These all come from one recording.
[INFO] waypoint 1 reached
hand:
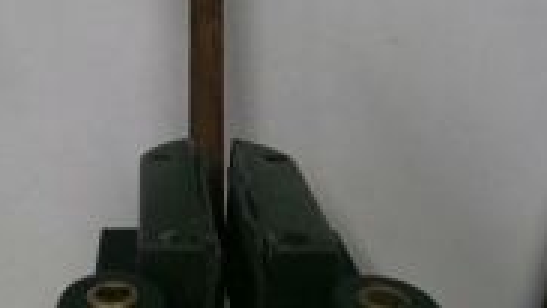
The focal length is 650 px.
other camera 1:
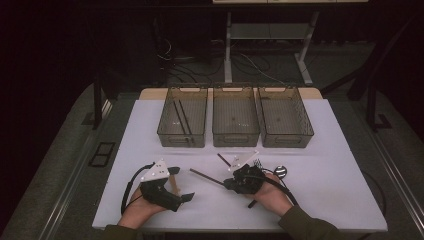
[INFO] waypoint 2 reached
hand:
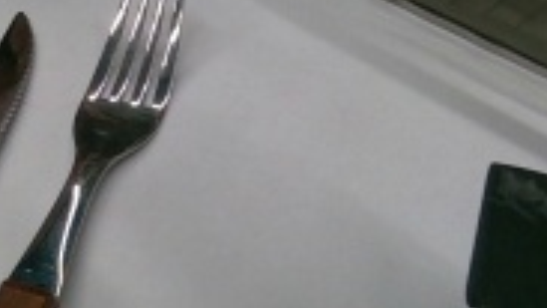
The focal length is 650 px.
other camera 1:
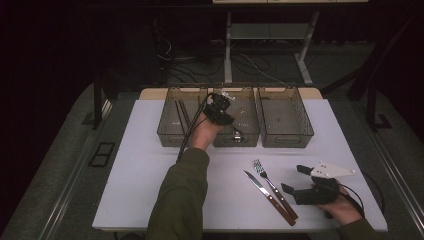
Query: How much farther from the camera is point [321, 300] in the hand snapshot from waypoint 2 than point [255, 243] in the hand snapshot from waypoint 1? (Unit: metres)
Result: 0.074
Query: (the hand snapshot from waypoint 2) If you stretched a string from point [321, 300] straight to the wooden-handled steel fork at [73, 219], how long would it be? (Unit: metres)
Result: 0.061
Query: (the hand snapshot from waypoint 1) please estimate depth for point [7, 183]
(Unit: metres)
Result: 0.123
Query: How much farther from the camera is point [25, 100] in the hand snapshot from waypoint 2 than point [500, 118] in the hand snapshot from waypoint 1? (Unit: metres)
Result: 0.040
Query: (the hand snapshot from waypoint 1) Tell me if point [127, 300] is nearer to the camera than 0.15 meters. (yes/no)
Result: Yes
